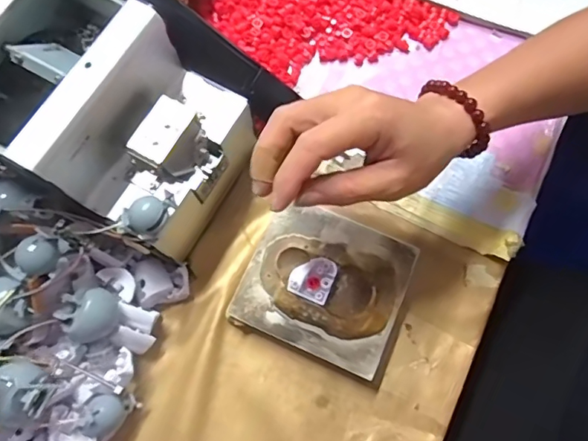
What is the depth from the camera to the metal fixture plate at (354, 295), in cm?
38.0
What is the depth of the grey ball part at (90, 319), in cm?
34.0
